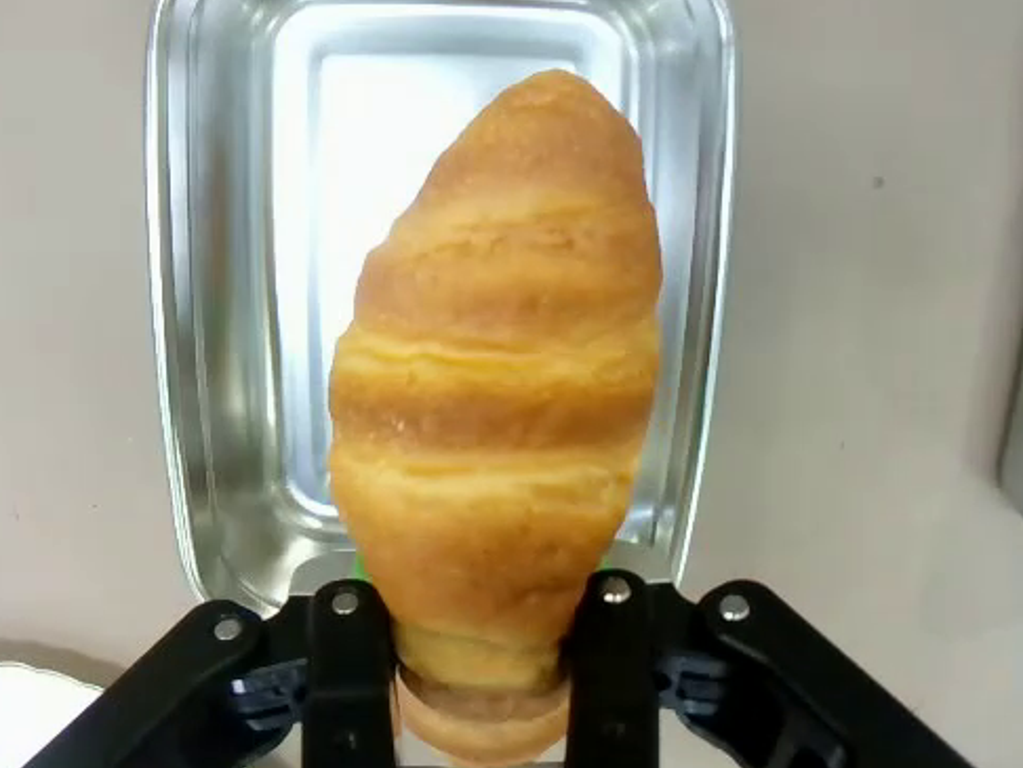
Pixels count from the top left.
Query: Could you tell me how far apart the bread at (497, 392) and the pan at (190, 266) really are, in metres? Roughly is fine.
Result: 0.10 m
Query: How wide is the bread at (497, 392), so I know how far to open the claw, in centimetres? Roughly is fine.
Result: 5 cm
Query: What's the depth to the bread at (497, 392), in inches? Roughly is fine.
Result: 4 in
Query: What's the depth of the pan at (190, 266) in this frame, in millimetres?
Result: 172 mm
